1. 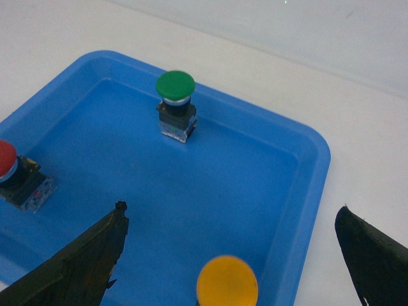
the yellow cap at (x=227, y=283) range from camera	6.3 inches
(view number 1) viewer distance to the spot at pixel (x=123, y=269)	8.9 inches
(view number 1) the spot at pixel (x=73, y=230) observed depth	9.5 inches
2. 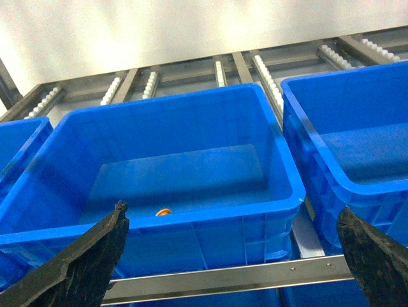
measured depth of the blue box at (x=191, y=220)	12.0 inches
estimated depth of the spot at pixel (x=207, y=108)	22.1 inches
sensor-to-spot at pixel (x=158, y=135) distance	23.9 inches
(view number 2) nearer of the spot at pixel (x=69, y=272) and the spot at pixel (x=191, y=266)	the spot at pixel (x=69, y=272)
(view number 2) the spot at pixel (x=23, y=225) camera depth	15.6 inches
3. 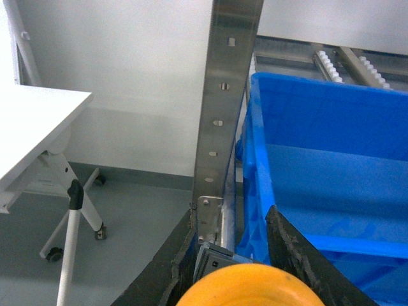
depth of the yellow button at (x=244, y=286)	2.4 inches
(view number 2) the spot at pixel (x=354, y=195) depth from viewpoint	12.0 inches
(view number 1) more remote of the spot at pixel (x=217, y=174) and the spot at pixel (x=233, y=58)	the spot at pixel (x=233, y=58)
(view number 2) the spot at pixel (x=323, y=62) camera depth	42.4 inches
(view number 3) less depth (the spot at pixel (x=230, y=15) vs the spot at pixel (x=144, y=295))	the spot at pixel (x=144, y=295)
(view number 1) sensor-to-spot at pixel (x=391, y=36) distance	13.8 inches
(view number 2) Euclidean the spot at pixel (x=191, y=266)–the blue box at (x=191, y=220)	5.2 inches
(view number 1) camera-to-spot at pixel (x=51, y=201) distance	10.1 inches
